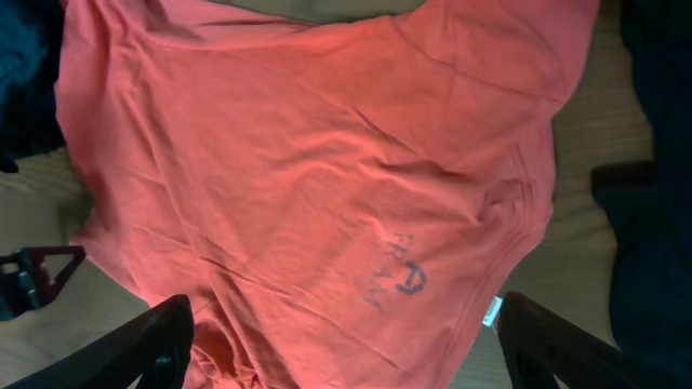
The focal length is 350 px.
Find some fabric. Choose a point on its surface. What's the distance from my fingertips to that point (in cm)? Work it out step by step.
Where the fingertips would meet: at (342, 321), depth ~ 9.5 cm
Fabric: at (314, 160), depth ~ 40.2 cm
Forward = object depth - fingertip depth = 40.2 - 9.5 = 30.7 cm
Right of the fingertips ~ -3.3 cm
Down from the fingertips ~ -7.2 cm
Total distance = sqrt(forward**2 + right**2 + down**2) = sqrt(30.7**2 + (-3.3)**2 + (-7.2)**2) = 31.7 cm
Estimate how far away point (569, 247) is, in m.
0.342
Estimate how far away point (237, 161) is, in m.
0.427
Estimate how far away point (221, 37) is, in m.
0.424
